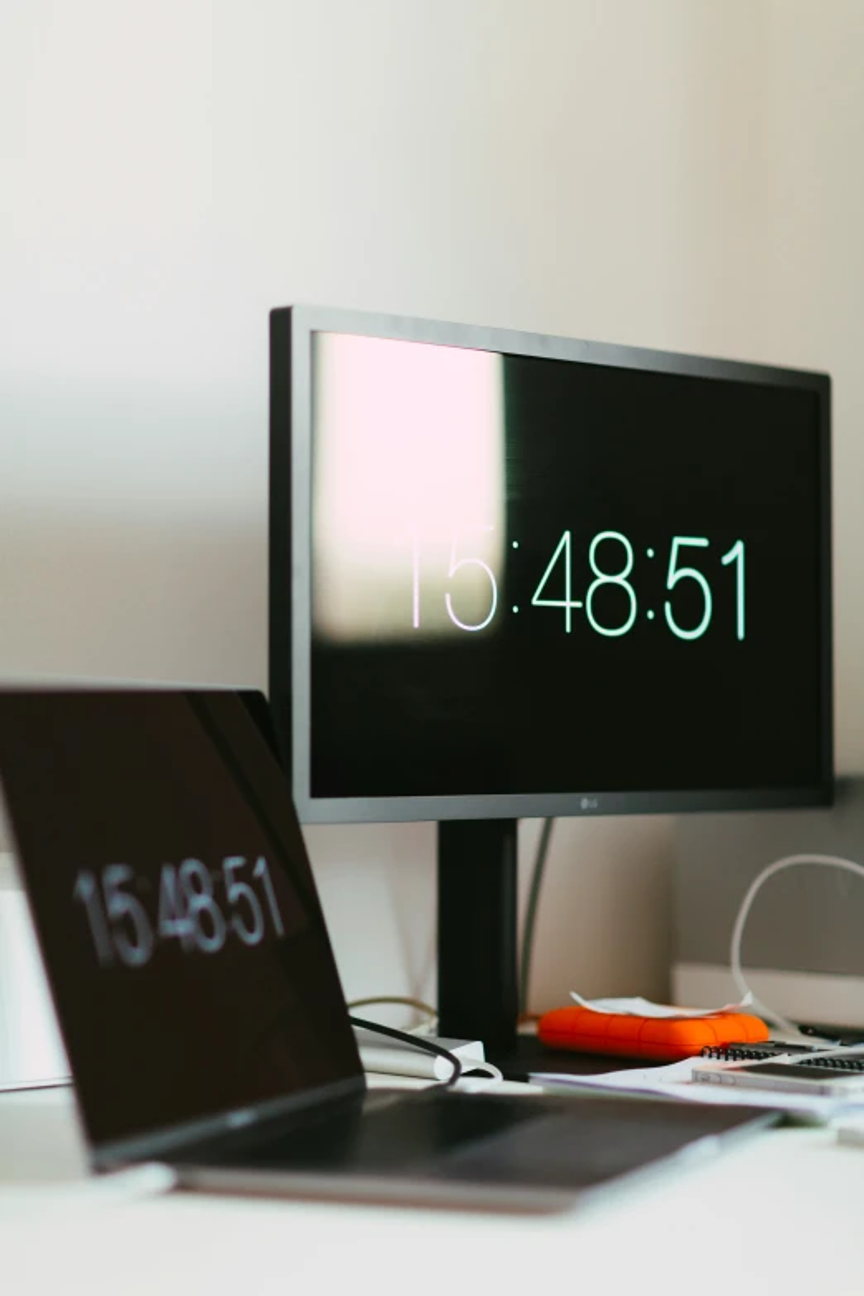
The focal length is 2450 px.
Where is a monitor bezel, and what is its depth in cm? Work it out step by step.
Position in the image: (298, 565)
Edge pixels: (273, 456), (830, 753)
Apparent size = √((830 − 273)² + (753 − 456)²) = 631 px
True size ≈ 38.1 cm
Depth = focal length × true size ÷ apparent size = 2450 × 38.1 ÷ 631 = 147.9 cm
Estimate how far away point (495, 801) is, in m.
1.557
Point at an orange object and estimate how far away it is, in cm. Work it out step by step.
Position in the image: (646, 1033)
Edge pixels: (537, 1032), (767, 1035)
Apparent size = √((767 − 537)² + (1035 − 1032)²) = 230 px
True size ≈ 14.6 cm
Depth = focal length × true size ÷ apparent size = 2450 × 14.6 ÷ 230 = 155.5 cm
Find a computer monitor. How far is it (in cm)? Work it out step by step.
Position in the image: (538, 596)
Edge pixels: (479, 328), (508, 1038)
Apparent size = √((508 − 479)² + (1038 − 328)²) = 711 px
True size ≈ 46.4 cm
Depth = focal length × true size ÷ apparent size = 2450 × 46.4 ÷ 711 = 159.9 cm
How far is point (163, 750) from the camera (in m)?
1.330
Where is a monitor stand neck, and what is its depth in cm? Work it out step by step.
Position in the image: (479, 932)
Edge pixels: (475, 820), (487, 1056)
Apparent size = √((487 − 475)² + (1056 − 820)²) = 236 px
True size ≈ 15.6 cm
Depth = focal length × true size ÷ apparent size = 2450 × 15.6 ÷ 236 = 161.9 cm
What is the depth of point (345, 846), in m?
1.732
